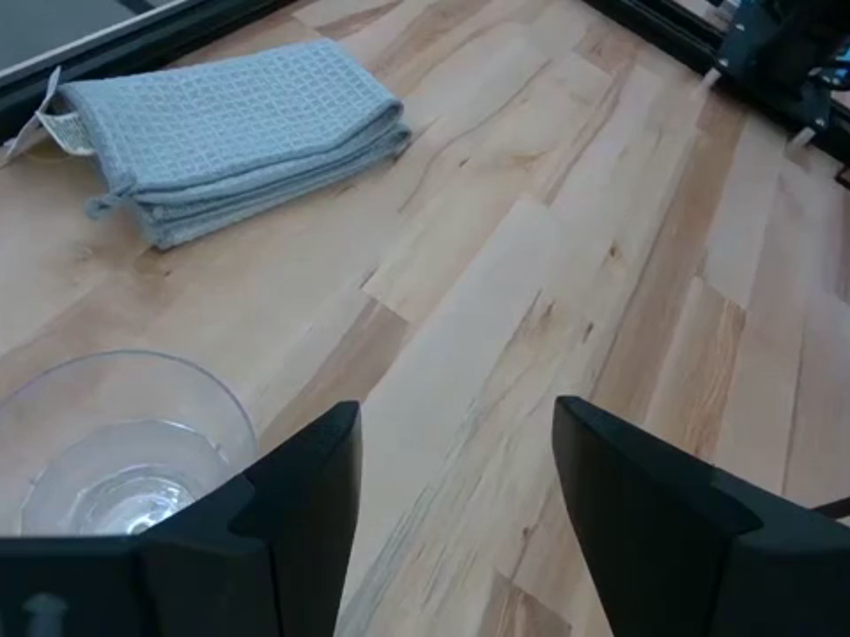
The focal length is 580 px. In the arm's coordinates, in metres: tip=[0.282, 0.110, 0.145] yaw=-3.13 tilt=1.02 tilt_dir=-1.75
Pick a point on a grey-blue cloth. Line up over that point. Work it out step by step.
Grey-blue cloth: at (222, 135)
Spot straight below the gripper: (313, 593)
Error right in the picture ≈ -0.078 m
Error up in the picture ≈ 0.219 m
Picture right, in the arm's axes = (cos(yaw), sin(yaw)) = (cos(-3.13), sin(-3.13)) = (-1.000, -0.012)
Picture up, in the arm's axes = (-sin(yaw), cos(yaw)) = (0.012, -1.000)
Move = error right × picture right + error up × picture up = -0.078 × (-1.000, -0.012) + 0.219 × (0.012, -1.000) = (0.081, -0.218) m
Target = tip + move = (0.282, 0.110) + (0.081, -0.218) = (0.363, -0.108) m
Distance to move = √(0.081² + (-0.218)²) = 0.233 m
Lined up before the move (within 0.02 m)? 0.233 ≥ 0.02, so no
